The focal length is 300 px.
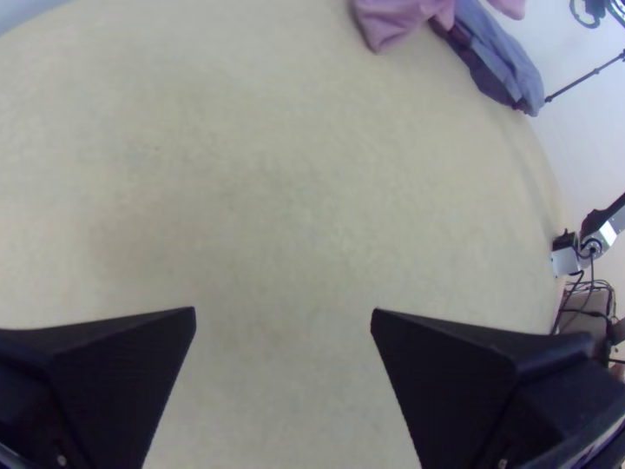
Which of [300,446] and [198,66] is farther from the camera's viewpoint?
[198,66]

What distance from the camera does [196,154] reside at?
0.203m

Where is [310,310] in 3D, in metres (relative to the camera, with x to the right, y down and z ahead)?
(-0.001, 0.055, 0.213)

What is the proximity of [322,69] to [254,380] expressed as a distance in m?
0.297

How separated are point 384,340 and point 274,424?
13.5cm

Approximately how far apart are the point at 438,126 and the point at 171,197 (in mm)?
332

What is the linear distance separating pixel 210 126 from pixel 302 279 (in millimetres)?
137

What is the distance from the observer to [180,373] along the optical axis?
16.4cm

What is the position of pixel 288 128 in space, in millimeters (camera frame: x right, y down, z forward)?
(-19, -90, 244)

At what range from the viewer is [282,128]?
0.242 m

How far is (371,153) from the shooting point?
27.9 cm

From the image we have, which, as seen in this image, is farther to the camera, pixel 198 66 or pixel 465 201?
pixel 465 201

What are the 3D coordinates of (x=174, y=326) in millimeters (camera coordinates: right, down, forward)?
(-43, 29, 85)

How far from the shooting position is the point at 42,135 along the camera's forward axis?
14.9 centimetres

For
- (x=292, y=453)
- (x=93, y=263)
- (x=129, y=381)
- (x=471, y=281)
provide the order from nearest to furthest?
(x=129, y=381) → (x=93, y=263) → (x=292, y=453) → (x=471, y=281)

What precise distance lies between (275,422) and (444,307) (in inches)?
7.67

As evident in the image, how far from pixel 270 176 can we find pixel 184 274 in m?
0.098

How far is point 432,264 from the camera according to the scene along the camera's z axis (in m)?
0.281

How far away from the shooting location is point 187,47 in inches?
8.76

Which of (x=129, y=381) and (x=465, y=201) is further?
(x=465, y=201)

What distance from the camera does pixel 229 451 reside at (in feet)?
0.530

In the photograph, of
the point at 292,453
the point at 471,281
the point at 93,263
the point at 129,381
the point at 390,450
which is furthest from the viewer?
the point at 471,281

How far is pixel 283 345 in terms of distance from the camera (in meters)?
0.198
